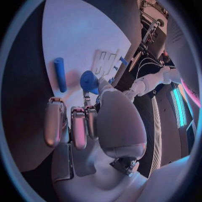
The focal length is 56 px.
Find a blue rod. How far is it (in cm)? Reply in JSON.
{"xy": [60, 73], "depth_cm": 6.6}
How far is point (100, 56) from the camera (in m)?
0.13
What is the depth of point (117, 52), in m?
0.19
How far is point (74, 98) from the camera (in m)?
0.16
